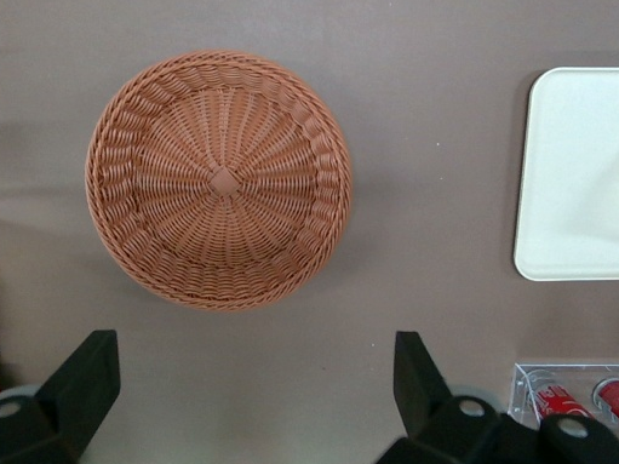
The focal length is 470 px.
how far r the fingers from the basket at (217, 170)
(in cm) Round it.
41 cm
